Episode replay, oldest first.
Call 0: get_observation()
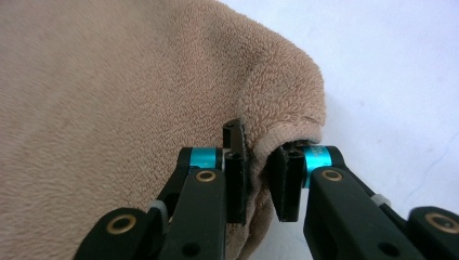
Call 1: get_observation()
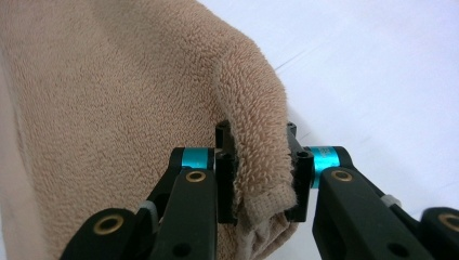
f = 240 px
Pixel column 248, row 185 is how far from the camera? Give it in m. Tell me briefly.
Maybe 0.083 m.
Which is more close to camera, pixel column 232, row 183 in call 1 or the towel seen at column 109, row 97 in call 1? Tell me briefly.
Looks like pixel column 232, row 183 in call 1.
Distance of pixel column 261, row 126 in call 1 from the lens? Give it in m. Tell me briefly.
Pixel column 261, row 126 in call 1 sits about 0.093 m away.
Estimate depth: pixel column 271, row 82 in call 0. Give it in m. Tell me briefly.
Roughly 0.100 m.
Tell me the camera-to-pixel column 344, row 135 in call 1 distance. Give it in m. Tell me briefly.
Pixel column 344, row 135 in call 1 sits about 0.161 m away.
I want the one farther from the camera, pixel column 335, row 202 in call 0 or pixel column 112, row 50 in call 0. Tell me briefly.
I think pixel column 112, row 50 in call 0.
